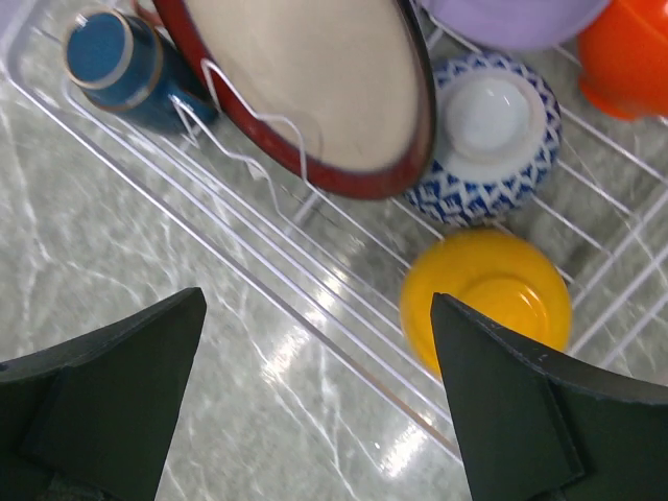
Input: Is the patterned bowl at [499, 115] less than 10 centimeters from where the fingers end?
Output: no
Input: What direction, left or right, puts the gripper in line with the dish rack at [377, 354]?
Output: right
Input: How far into the scene is the dish rack, counting from the camera?
Output: 32.5 centimeters
